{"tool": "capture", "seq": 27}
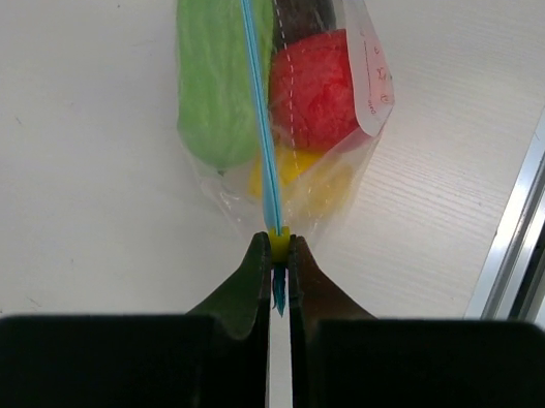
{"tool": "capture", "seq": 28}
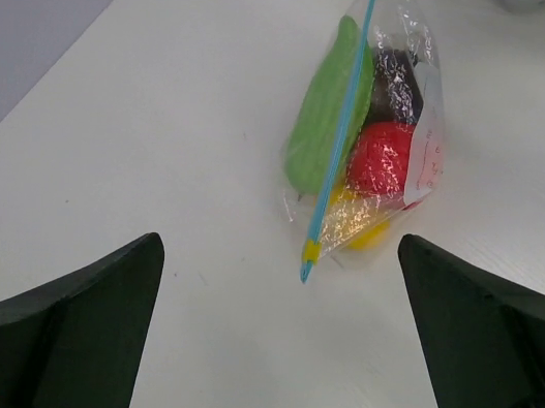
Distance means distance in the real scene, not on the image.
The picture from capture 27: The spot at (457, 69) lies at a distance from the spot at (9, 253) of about 388 millimeters.
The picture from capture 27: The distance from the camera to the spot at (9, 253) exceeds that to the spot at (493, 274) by 62 millimeters.
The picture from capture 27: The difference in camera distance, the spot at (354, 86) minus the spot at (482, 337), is 170 millimeters.
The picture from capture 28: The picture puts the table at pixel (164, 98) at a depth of 482 millimeters.
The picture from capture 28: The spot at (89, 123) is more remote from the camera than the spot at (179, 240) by 85 millimeters.
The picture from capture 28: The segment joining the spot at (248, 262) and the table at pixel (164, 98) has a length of 227 millimeters.
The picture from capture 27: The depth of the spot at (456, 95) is 290 millimeters.
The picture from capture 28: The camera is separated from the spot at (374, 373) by 336 millimeters.
